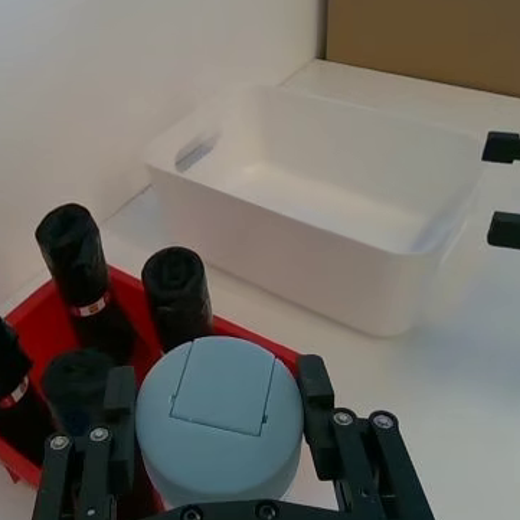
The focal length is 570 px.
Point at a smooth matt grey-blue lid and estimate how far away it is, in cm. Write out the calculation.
Position in the image: (219, 414)
Edges: (137, 426), (301, 412)
Size in the image = sqrt((301 - 137)**2 + (426 - 412)**2) = 165 px
True size ~ 4.9 cm
Depth = focal length * true size / size in the image = 570 * 4.9 / 165 = 16.9 cm
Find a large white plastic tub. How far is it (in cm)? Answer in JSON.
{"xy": [278, 241], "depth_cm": 50.1}
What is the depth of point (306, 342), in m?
0.52
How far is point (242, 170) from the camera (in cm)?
71.9
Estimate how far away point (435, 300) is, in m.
0.54
